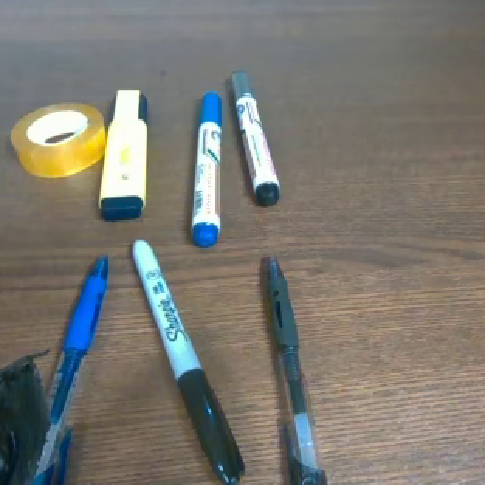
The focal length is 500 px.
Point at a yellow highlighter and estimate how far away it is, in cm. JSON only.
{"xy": [124, 161], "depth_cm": 31.0}
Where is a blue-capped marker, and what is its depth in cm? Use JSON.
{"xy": [211, 107], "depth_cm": 35.9}
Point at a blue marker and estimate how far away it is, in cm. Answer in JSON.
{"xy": [84, 323], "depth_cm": 23.9}
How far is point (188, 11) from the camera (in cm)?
49.4
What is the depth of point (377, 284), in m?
0.280
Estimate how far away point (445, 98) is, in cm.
42.1
